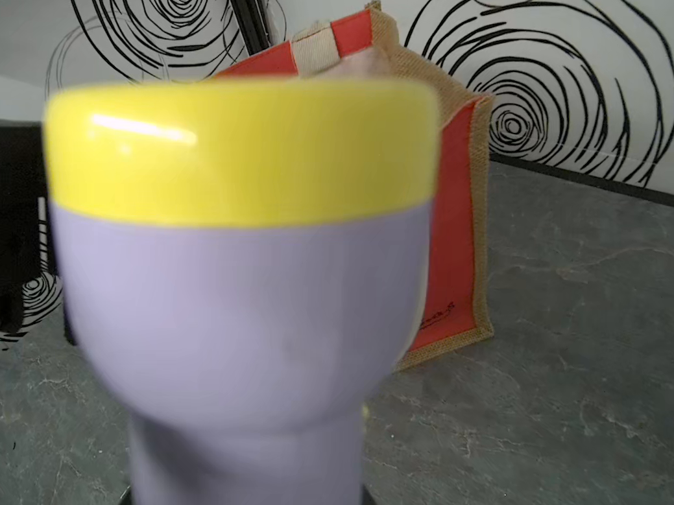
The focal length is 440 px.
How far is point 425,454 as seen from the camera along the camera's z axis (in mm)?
380

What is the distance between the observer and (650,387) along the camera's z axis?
15.35 inches

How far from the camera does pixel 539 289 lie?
464 millimetres

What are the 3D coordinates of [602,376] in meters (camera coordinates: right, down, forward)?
(0.206, 0.094, 0.400)

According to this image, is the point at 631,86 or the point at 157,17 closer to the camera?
the point at 631,86

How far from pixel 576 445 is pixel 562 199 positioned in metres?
0.257

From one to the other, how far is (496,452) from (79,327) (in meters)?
0.378

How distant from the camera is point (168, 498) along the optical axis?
6.2 centimetres

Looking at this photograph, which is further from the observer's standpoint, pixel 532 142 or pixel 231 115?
pixel 532 142

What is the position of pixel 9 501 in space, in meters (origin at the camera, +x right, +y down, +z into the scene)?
(-0.355, 0.255, 0.408)

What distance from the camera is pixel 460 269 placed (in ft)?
1.243

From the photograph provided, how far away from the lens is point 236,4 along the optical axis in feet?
2.394

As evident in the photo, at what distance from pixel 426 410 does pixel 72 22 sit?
63.8 cm

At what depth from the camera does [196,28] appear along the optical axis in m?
0.695

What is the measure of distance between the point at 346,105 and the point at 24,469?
574 mm

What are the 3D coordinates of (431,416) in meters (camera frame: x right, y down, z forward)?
(0.077, 0.133, 0.400)

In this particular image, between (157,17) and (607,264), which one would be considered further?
(157,17)

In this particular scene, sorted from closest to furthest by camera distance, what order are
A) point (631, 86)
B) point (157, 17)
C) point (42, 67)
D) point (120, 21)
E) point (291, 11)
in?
point (631, 86), point (42, 67), point (120, 21), point (157, 17), point (291, 11)

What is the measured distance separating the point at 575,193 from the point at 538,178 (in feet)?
0.136

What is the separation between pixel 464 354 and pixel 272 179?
1.360ft

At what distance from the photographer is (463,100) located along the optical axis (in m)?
0.277

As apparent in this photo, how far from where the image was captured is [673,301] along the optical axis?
43.3 centimetres

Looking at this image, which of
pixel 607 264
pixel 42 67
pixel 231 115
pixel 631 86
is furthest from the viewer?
pixel 42 67
